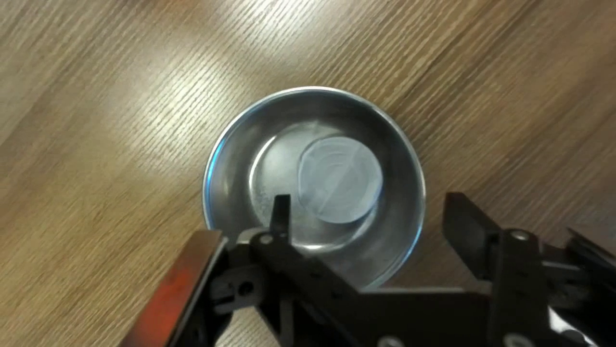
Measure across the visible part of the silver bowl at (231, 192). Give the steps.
Physical size ≈ 11.6 cm
Edge pixels: (218, 139), (423, 216)
Size in the image = √((423 - 218)² + (216 - 139)²) = 219 px
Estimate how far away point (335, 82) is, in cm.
22.7
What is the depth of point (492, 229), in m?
0.130
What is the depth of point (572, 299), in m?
0.115
